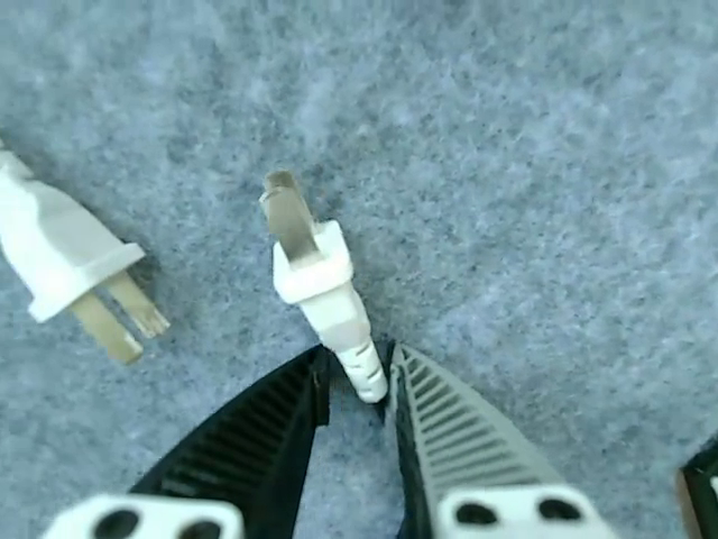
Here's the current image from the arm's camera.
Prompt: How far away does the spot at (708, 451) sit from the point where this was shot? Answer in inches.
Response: 5.5 inches

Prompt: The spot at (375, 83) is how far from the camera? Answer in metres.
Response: 0.104 metres

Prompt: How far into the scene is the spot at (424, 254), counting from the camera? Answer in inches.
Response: 4.7 inches

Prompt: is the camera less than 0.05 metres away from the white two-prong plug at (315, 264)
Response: nope

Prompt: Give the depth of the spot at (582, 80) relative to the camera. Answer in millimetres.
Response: 103 millimetres

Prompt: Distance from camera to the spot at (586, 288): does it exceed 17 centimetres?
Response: nope

